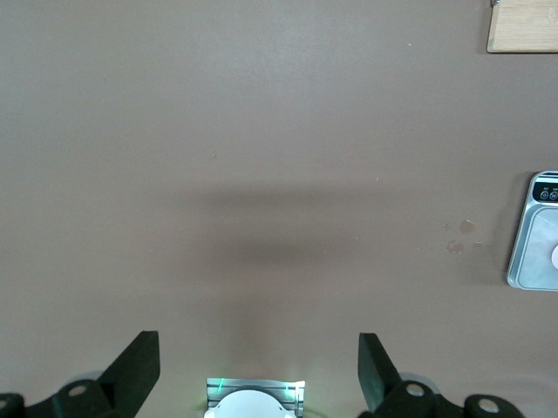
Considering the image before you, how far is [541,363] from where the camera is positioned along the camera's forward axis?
641 millimetres

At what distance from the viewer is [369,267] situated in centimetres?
59.3

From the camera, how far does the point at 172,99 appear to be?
519 millimetres

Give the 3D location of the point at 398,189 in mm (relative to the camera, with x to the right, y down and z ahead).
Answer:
(191, -38, 551)

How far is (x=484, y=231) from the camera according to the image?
568 mm

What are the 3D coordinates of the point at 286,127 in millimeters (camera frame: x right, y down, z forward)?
(7, -133, 527)

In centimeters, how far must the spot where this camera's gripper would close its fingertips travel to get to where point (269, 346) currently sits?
51.9

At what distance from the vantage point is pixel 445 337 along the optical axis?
24.80 inches

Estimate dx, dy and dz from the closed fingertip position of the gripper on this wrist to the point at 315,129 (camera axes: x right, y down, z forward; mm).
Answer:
(62, -193, 362)

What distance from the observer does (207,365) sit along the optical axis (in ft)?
2.173

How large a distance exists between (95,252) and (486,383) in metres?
0.782

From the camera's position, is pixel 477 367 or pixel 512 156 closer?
pixel 512 156

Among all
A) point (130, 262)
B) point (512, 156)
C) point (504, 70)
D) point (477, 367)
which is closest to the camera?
point (504, 70)

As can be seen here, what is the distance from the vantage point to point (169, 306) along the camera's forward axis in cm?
62.6

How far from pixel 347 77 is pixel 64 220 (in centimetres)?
52.7

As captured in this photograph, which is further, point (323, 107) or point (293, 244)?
point (293, 244)

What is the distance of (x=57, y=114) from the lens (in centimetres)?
52.8

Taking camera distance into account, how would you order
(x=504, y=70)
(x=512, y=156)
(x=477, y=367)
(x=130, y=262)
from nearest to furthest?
1. (x=504, y=70)
2. (x=512, y=156)
3. (x=130, y=262)
4. (x=477, y=367)

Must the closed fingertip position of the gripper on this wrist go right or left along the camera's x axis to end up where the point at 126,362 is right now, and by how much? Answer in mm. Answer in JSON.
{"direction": "left", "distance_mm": 46}

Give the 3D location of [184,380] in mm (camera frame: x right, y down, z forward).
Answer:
(-196, 339, 675)

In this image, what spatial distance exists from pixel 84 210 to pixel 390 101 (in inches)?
20.98

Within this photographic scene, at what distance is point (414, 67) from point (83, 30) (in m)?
0.492

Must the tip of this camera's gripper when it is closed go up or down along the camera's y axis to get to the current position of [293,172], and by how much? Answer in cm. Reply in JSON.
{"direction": "up", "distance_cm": 12.7}

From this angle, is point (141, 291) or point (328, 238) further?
point (141, 291)

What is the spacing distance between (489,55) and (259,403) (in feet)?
2.333

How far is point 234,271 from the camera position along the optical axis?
1.971 ft

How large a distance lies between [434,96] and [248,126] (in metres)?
0.288
